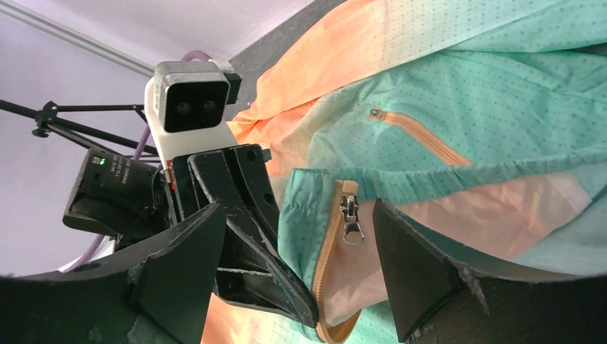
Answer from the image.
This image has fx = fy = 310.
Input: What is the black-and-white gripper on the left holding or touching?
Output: The edge of the teal fabric, beside an orange zipper tape
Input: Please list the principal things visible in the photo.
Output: Robot grippers, teal and peach fabric, zippers, cables, a tripod-like stand
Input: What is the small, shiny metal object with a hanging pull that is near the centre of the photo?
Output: A zipper slider
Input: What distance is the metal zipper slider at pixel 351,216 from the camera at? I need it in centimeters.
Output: 16.4 cm
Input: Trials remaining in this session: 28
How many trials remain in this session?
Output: 28 trials
